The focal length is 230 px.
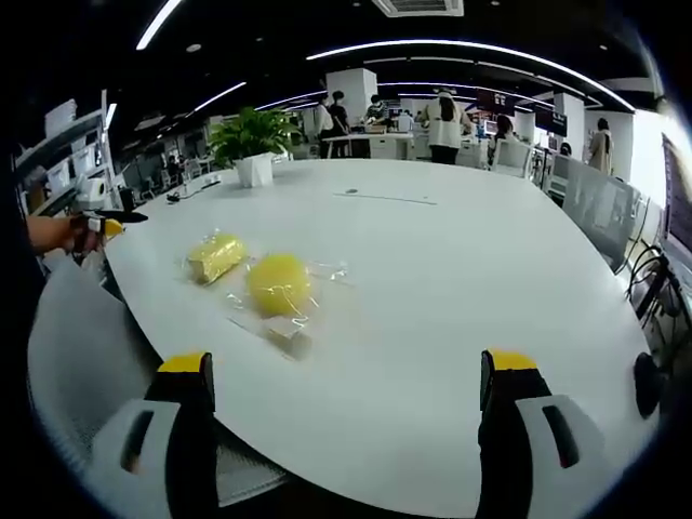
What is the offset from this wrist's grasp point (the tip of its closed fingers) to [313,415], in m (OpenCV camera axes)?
(-0.040, 0.077, 0.025)

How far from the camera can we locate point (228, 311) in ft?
0.862

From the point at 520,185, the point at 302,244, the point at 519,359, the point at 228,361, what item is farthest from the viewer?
the point at 520,185

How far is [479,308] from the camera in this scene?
9.10 inches

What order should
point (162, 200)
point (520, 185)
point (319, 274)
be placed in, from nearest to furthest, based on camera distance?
point (319, 274) < point (520, 185) < point (162, 200)

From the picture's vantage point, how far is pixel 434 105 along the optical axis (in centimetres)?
201.9

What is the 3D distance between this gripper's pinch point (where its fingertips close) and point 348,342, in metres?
0.096

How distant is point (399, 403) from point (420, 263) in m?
0.208

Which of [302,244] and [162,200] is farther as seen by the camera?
[162,200]

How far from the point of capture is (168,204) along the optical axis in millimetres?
914

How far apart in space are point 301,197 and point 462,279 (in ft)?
1.632

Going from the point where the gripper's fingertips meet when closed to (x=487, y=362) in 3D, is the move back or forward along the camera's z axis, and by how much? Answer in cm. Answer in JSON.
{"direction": "back", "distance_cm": 4.4}

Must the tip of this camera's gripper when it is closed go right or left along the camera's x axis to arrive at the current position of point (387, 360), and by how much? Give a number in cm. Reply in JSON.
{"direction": "right", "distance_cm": 2.6}

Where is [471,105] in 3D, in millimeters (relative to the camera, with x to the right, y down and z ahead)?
(3476, -4222, 4650)

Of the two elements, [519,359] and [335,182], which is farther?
[335,182]

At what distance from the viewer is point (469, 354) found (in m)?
0.185

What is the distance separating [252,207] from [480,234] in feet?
1.928

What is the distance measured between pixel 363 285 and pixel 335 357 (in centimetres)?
10.9

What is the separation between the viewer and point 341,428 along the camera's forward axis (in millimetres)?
142

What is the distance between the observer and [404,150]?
10.078 feet

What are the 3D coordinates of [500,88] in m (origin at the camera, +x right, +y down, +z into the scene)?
(4.067, -4.490, 3.780)

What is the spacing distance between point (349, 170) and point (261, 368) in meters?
0.841

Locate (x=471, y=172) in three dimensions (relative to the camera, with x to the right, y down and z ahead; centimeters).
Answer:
(52.6, -35.4, 81.8)

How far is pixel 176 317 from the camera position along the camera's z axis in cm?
25.3

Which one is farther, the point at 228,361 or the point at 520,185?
the point at 520,185

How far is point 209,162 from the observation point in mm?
4795

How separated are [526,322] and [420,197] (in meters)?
0.430
